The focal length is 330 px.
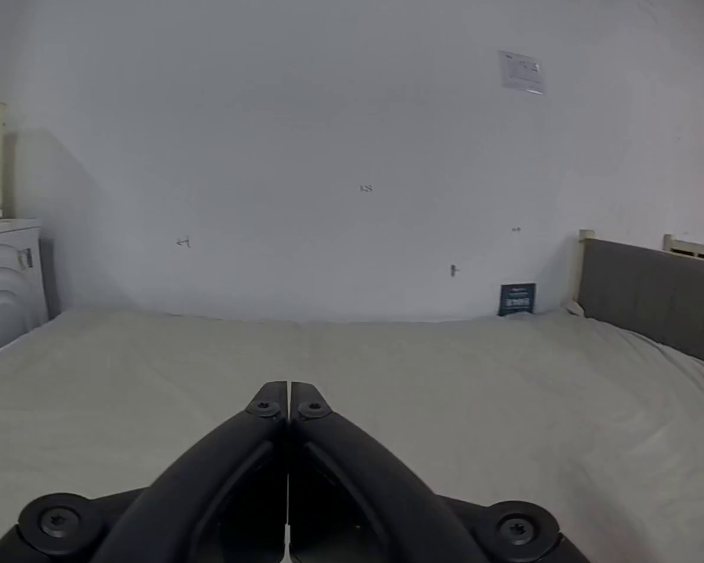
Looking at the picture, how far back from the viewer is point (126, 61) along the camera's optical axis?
0.868 metres

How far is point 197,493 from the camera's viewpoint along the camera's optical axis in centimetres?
5.5

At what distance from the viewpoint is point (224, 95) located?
968mm

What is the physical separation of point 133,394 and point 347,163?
0.928 m

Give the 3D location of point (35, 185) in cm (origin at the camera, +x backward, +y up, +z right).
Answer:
(-92.2, 36.3, -131.0)

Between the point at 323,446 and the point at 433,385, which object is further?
the point at 433,385

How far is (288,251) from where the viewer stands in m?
1.124

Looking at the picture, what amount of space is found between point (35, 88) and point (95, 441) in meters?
1.489

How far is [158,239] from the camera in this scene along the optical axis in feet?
3.461

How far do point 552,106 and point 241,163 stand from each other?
50.62 inches

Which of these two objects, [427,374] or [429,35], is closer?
[427,374]

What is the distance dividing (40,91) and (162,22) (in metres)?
0.643

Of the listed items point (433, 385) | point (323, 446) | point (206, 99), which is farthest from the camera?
point (206, 99)

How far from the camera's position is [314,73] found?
3.260ft

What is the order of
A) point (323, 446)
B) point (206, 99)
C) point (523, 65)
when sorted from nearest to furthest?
1. point (323, 446)
2. point (206, 99)
3. point (523, 65)

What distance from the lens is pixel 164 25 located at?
85.6cm

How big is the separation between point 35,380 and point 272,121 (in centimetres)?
103.8

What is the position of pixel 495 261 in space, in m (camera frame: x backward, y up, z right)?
(-1.240, 0.063, 0.557)

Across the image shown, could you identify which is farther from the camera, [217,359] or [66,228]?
[66,228]

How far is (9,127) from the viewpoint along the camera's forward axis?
827 mm

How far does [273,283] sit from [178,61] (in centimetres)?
89.2

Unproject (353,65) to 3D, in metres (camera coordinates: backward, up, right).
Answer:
(-1.005, 0.743, 0.029)

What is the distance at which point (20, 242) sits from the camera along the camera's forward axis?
76.4 cm
